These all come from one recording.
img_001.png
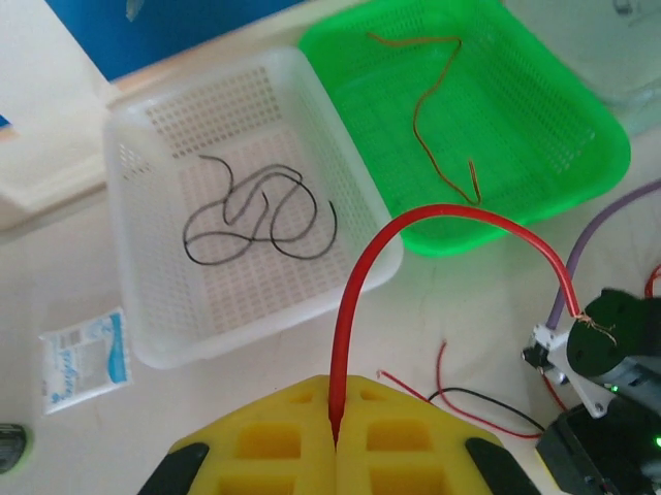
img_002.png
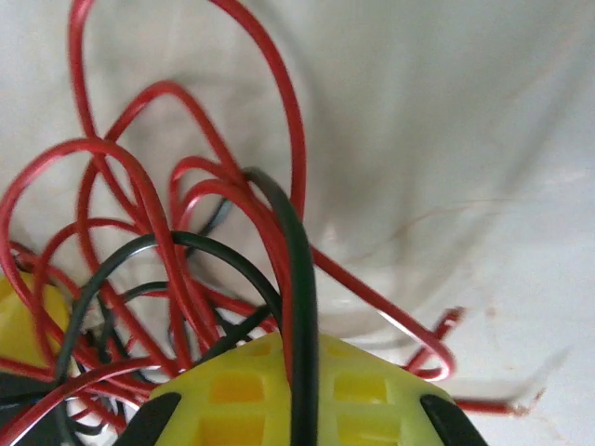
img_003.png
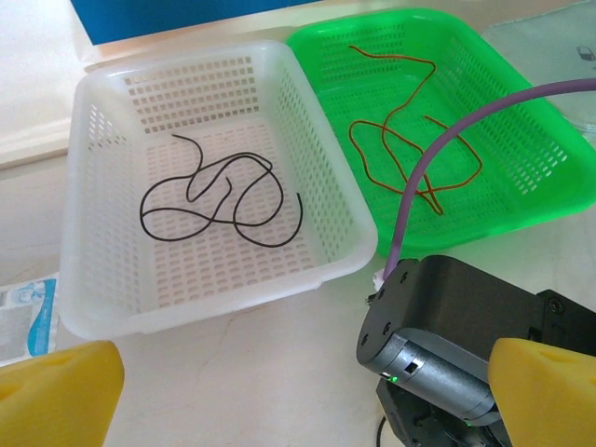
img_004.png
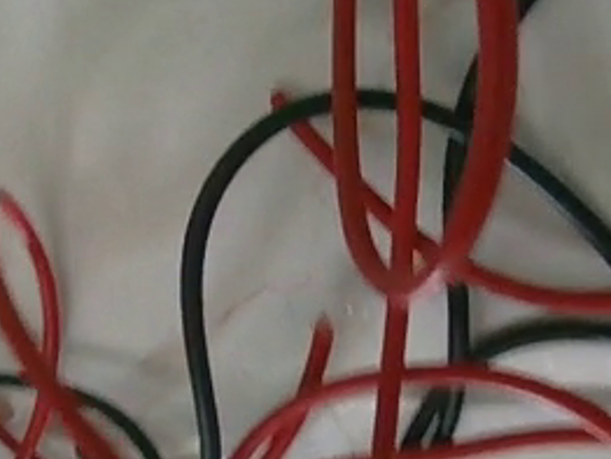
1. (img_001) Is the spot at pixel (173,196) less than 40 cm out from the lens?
no
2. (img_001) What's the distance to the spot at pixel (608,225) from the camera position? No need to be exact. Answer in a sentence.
The spot at pixel (608,225) sits about 46 cm away.
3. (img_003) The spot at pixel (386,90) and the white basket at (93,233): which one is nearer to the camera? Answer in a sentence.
It's the white basket at (93,233).
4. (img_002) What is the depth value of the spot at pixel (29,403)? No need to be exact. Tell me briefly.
Around 14 cm.
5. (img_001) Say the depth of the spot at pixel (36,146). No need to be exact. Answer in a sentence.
I'd estimate 52 cm.
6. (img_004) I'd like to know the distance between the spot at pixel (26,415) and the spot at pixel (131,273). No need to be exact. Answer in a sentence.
It's about 5 cm.
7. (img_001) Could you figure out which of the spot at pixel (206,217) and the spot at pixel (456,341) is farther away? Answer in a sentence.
The spot at pixel (206,217) is further away.
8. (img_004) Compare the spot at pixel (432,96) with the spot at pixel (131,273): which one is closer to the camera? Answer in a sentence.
The nearer one is the spot at pixel (432,96).
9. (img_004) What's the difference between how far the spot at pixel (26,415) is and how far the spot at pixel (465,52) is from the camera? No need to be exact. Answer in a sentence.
My estimate is 7 cm.
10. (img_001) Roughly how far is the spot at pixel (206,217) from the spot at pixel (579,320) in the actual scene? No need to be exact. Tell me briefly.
Just about 43 cm.
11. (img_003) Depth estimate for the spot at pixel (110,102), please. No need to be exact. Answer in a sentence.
That's 46 cm.
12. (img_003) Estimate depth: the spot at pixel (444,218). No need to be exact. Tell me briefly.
44 cm or so.
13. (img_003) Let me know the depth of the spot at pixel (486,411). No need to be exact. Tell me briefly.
Around 15 cm.
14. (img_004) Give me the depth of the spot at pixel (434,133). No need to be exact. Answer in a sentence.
It's roughly 13 cm from the lens.
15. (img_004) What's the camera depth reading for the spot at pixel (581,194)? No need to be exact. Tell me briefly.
Somewhere near 13 cm.
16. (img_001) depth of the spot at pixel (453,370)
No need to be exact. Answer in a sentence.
It's roughly 42 cm from the lens.
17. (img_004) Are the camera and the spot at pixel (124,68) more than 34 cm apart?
no
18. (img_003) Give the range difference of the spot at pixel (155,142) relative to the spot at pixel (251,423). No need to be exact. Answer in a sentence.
It's 18 cm deeper.
